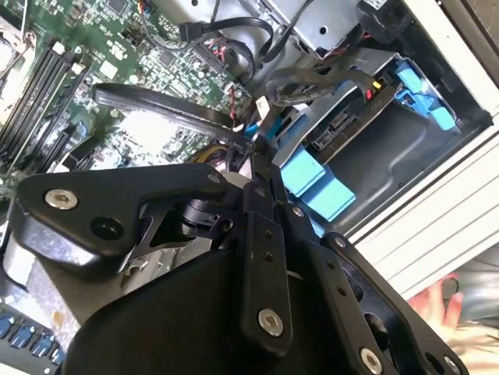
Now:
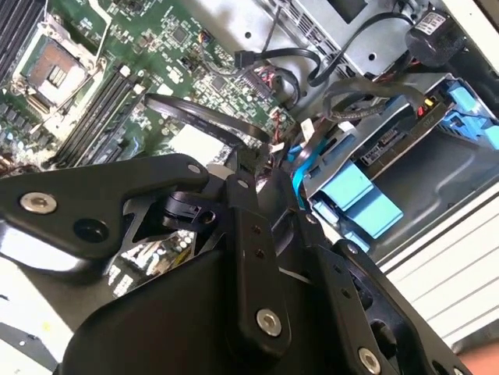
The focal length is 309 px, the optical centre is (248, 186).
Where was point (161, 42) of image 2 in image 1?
[96, 13]
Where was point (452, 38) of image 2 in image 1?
[399, 15]
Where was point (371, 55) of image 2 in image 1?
[322, 29]
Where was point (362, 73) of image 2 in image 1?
[314, 48]
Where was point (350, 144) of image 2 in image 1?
[304, 125]
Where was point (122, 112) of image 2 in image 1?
[63, 95]
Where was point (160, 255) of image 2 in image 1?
hidden
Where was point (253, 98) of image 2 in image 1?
[205, 74]
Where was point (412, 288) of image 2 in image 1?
[374, 252]
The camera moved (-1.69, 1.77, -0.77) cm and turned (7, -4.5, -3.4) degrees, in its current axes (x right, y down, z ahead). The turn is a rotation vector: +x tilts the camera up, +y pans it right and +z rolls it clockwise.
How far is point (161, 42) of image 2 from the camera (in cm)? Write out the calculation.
Same point in image 1: (96, 13)
Lens distortion: small
With the camera's turn undone = (96, 13) rotated by (-7, 4.5, 3.4) degrees = (141, 57)
Shift in x = 141 − 161 = -20 px
Pixels from centre = 141 − 248 = -107 px
Depth = (focal length × move right − pixels from centre × move ahead) ÷ shift = (309 × (-1.69) − (-107) × (-0.77)) ÷ (-20) = (-522.21 − 82.39) ÷ (-20) = -604.6 ÷ (-20) = 30.2 cm
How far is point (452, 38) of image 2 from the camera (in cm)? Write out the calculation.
Same point in image 1: (399, 15)
Lens distortion: small
With the camera's turn undone = (399, 15) rotated by (-7, 4.5, 3.4) degrees = (429, 65)
Shift in y = 65 − 38 = 27 px
Pixels from centre = 65 − 186 = -121 px
Depth = (focal length × move down − pixels from centre × move ahead) ÷ shift = (309 × 1.77 − (-121) × (-0.77)) ÷ 27 = (546.93 − 93.17) ÷ 27 = 453.76 ÷ 27 = 16.8 cm
